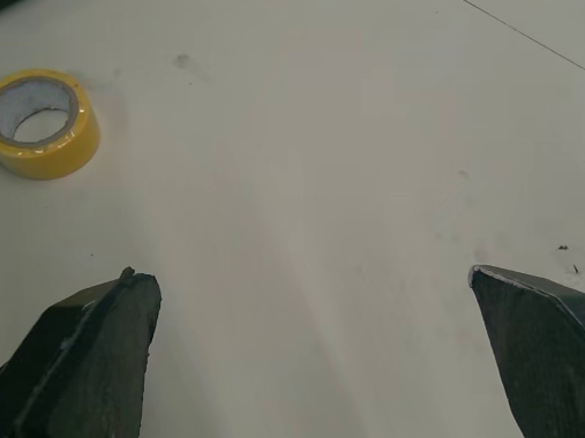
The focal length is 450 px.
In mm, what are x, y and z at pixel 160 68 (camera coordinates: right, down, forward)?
(-66, -75, 229)

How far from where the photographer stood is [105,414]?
66 millimetres

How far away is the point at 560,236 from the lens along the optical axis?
0.212m

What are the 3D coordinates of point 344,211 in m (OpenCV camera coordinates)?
(0.023, -0.003, 0.204)

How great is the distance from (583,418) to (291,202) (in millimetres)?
150

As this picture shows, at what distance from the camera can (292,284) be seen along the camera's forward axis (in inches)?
7.36

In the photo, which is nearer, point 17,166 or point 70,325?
point 70,325

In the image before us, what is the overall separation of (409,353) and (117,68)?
7.52 inches

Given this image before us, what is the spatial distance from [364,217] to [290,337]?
0.208 feet

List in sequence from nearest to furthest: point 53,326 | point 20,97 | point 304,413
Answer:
1. point 53,326
2. point 304,413
3. point 20,97

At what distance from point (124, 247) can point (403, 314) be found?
11.8cm

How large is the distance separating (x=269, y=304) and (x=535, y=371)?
0.118 metres

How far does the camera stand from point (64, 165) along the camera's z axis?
7.70 inches

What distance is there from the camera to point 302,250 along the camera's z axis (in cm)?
19.4

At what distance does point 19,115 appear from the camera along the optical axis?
0.206 m

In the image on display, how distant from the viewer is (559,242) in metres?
0.211

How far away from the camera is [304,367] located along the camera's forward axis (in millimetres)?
172

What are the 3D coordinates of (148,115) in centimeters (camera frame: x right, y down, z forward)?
(-6.9, -4.9, 21.6)

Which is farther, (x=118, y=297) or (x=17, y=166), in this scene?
(x=17, y=166)

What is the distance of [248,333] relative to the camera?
17.6cm

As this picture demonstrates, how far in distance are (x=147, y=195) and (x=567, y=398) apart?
172mm

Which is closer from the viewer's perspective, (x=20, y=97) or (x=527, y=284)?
(x=527, y=284)

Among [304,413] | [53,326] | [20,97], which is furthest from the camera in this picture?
[20,97]
